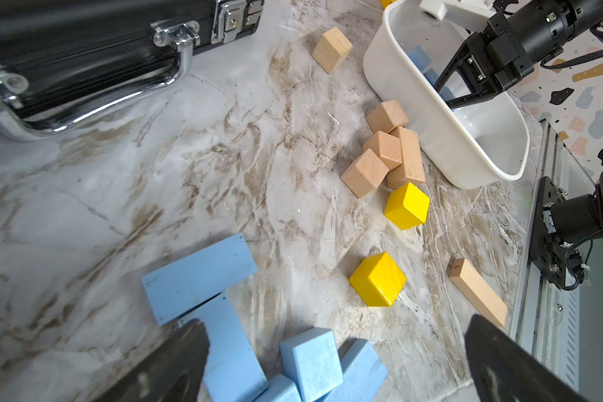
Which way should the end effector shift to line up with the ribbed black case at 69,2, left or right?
Left

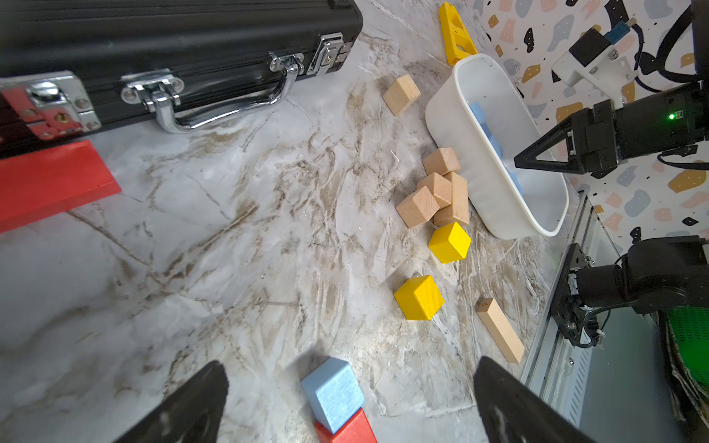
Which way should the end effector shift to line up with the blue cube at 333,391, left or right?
Left

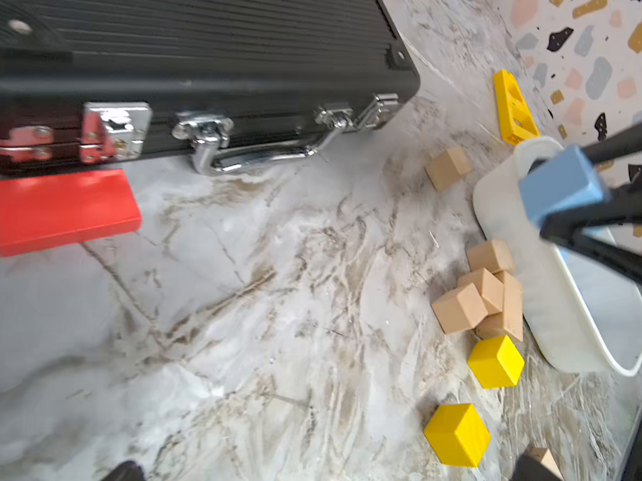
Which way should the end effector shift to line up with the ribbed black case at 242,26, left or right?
Left

